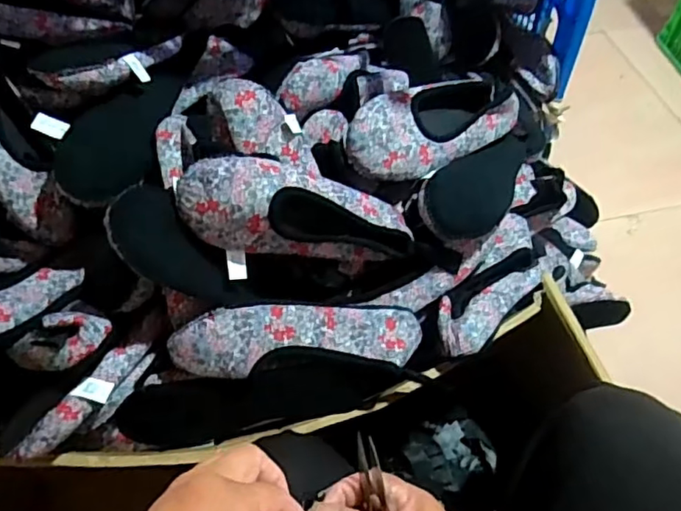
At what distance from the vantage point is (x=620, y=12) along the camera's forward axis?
5.479ft

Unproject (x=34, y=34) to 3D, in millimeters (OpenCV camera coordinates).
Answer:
(-373, -270, 734)

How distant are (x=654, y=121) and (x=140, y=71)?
1.157 m

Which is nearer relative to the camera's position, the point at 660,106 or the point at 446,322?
the point at 446,322

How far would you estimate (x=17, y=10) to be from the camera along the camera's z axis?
719 millimetres

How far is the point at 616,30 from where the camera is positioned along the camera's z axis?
1.638 m

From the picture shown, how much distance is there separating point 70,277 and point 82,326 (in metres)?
0.130

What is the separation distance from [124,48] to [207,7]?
176 mm

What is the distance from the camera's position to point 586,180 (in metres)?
1.276

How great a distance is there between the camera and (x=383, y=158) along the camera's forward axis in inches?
26.19

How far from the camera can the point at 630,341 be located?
3.958ft

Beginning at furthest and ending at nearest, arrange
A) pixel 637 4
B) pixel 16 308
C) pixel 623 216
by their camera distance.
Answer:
pixel 637 4
pixel 623 216
pixel 16 308

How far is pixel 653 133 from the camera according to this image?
4.216 feet

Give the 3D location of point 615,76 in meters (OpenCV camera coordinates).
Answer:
(0.733, -0.477, 1.504)

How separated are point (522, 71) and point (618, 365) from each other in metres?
0.680

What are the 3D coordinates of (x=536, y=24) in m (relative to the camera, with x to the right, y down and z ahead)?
(0.319, -0.376, 0.926)

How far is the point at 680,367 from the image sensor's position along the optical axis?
1137 mm

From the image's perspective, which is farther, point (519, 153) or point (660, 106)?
point (660, 106)

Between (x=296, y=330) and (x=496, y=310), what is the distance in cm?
23.1

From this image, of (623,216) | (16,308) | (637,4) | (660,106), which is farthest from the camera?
(637,4)

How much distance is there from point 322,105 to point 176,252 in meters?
0.256

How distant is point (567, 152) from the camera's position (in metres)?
1.322

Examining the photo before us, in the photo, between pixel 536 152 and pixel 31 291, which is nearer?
pixel 31 291
